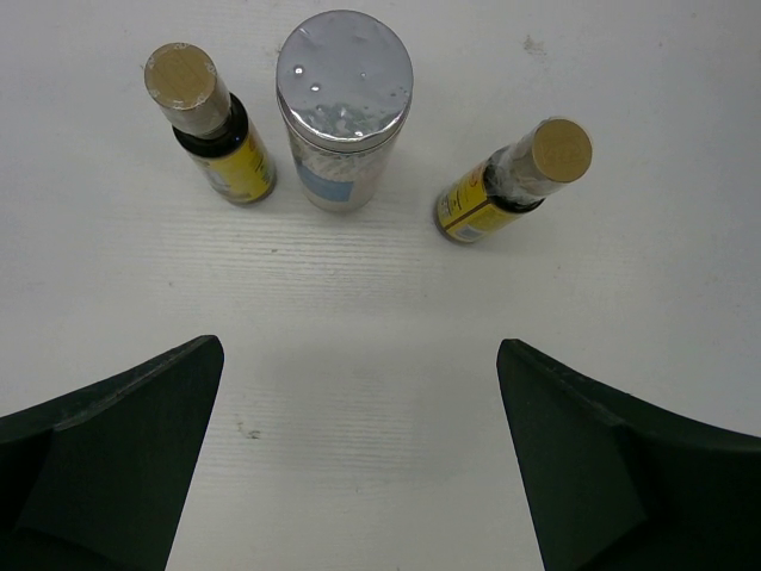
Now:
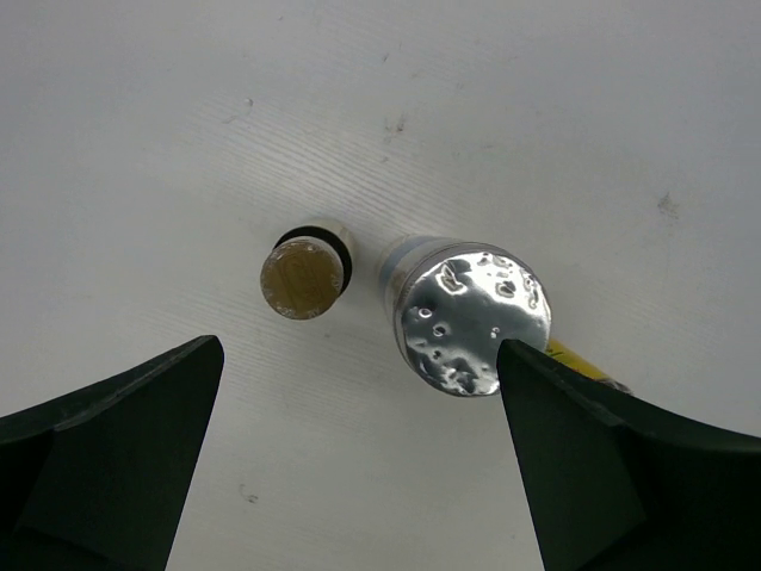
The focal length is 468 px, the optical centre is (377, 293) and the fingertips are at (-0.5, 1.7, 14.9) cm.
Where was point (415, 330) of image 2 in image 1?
[294, 92]
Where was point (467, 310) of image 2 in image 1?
[332, 62]
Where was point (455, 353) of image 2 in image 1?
[334, 102]
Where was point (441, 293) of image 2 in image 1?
[305, 54]
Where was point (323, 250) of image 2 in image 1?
[191, 45]
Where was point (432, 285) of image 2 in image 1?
[295, 48]
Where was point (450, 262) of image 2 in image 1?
[303, 27]
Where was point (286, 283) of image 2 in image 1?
[168, 80]
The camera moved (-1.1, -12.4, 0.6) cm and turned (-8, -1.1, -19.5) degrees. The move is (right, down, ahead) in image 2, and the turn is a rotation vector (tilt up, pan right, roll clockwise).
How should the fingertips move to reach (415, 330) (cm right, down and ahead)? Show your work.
Match in image 1: (294, 92)
Lens distortion: small
Without the rotation = (294, 92) rotated by (8, 1.1, 19.5) degrees = (386, -6)
Shift in y = -6 - 330 = -336 px
Pixels from centre = -6 - 293 = -299 px
Depth = (focal length * move down - pixels from centre * move ahead) / shift = (468 * (-12.4) - (-299) * 0.6) / (-336) = (-5803.2 - (-179.4)) / (-336) = -5623.8 / (-336) = 16.7 cm
Right of the camera = (x - centre x) * depth / focal length = (415 - 377) * 16.7 / 468 = 1.4 cm
Down from the camera = (y - centre y) * depth / focal length = (330 - 293) * 16.7 / 468 = 1.3 cm
Offset = (right, down, depth) - fingertips = (1.4, 1.3, 16.7) - (-0.5, 1.7, 14.9) = (1.9, -0.4, 1.8) cm
Between the fingers? maybe
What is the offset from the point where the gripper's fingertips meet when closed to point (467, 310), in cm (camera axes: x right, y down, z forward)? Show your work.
Match in image 1: (332, 62)
Lens distortion: small
Without the rotation = (332, 62) rotated by (8, 1.1, 19.5) degrees = (436, -25)
Shift in y = -25 - 310 = -335 px
Pixels from centre = -25 - 293 = -318 px
Depth = (focal length * move down - pixels from centre * move ahead) / shift = (468 * (-12.4) - (-318) * 0.6) / (-335) = (-5803.2 - (-190.8)) / (-335) = -5612.4 / (-335) = 16.8 cm
Right of the camera = (x - centre x) * depth / focal length = (467 - 377) * 16.8 / 468 = 3.2 cm
Down from the camera = (y - centre y) * depth / focal length = (310 - 293) * 16.8 / 468 = 0.6 cm
Offset = (right, down, depth) - fingertips = (3.2, 0.6, 16.8) - (-0.5, 1.7, 14.9) = (3.7, -1.1, 1.9) cm
Between the fingers? no
